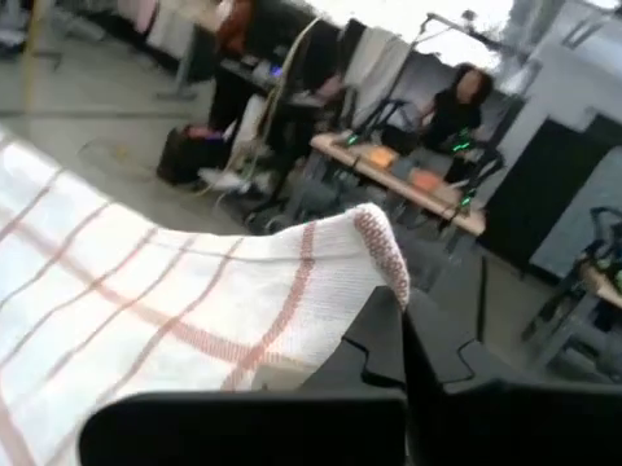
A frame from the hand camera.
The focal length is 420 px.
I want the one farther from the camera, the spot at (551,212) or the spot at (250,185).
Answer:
The spot at (551,212).
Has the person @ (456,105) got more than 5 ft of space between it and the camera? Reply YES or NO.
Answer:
YES.
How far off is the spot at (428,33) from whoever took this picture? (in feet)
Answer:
13.4 ft.
